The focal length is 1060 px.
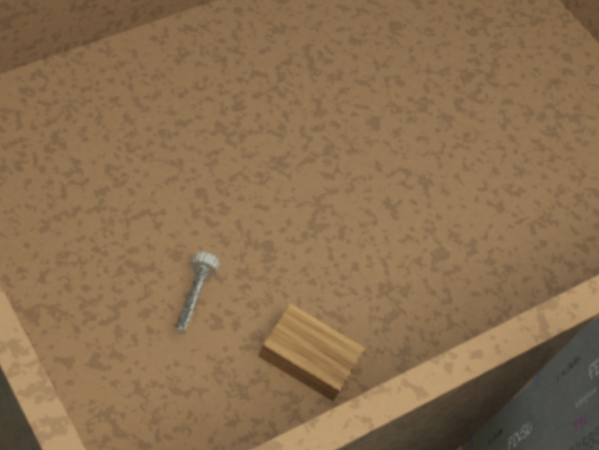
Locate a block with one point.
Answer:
(311, 351)

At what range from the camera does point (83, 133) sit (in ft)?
1.572

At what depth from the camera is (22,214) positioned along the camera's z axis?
0.450 metres

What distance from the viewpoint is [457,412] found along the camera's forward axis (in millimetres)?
359

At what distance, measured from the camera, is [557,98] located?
0.551 m

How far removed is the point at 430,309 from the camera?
18.48 inches

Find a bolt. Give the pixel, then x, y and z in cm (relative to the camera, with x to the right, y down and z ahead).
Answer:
(203, 271), at (-4.0, 2.0, 44.6)

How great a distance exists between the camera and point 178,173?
47.9 cm

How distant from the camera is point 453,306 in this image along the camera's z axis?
47.3 cm

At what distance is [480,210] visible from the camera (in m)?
0.503
